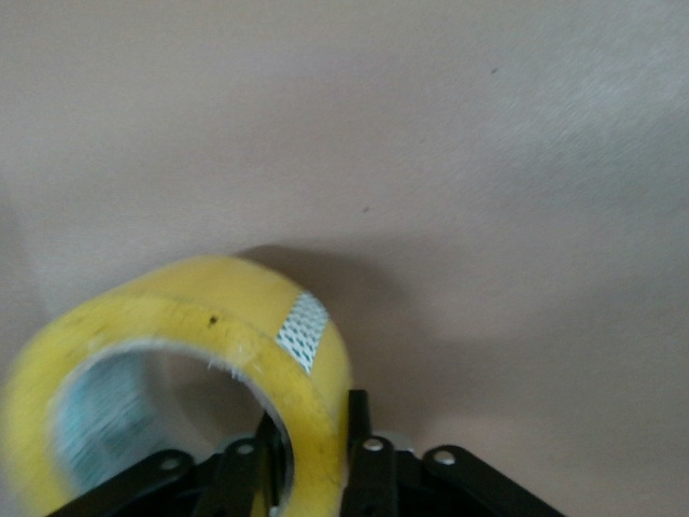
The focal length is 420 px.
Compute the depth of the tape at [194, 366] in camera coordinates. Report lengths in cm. ~18.6 cm
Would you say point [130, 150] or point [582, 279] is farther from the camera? point [130, 150]
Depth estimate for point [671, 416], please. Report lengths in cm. ~16.5 cm
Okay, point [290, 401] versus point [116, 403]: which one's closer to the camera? point [290, 401]
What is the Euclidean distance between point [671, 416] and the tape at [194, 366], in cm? ~20.0 cm
